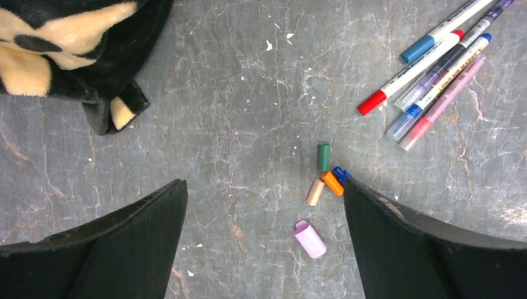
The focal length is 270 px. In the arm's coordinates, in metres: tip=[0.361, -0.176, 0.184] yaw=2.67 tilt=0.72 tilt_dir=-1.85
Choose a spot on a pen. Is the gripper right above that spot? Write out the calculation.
Pen: pixel (463, 79)
Spot straight below the gripper: (290, 140)
Gap right in the picture: about 0.177 m
Gap up in the picture: about 0.066 m
Picture right, in the arm's axes = (cos(yaw), sin(yaw)) = (cos(2.67), sin(2.67)) = (-0.891, 0.454)
Picture up, in the arm's axes = (-sin(yaw), cos(yaw)) = (-0.454, -0.891)
Move = gap right * picture right + gap up * picture up = 0.177 * (-0.891, 0.454) + 0.066 * (-0.454, -0.891) = (-0.188, 0.022) m
Goal = tip + move = (0.361, -0.176) + (-0.188, 0.022) = (0.173, -0.154) m
Distance to move = sqrt((-0.188)^2 + 0.022^2) = 0.189 m
Lined up (within 0.02 m)? 0.189 >= 0.02, so no
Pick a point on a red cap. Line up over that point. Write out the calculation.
Red cap: pixel (378, 98)
Spot straight below the gripper: (290, 140)
Gap right in the picture: about 0.094 m
Gap up in the picture: about 0.048 m
Picture right, in the arm's axes = (cos(yaw), sin(yaw)) = (cos(2.67), sin(2.67)) = (-0.891, 0.454)
Picture up, in the arm's axes = (-sin(yaw), cos(yaw)) = (-0.454, -0.891)
Move = gap right * picture right + gap up * picture up = 0.094 * (-0.891, 0.454) + 0.048 * (-0.454, -0.891) = (-0.106, 0.000) m
Goal = tip + move = (0.361, -0.176) + (-0.106, 0.000) = (0.255, -0.176) m
Distance to move = sqrt((-0.106)^2 + 0.000^2) = 0.106 m
Lined up already (within 0.02 m)? 0.106 >= 0.02, so no
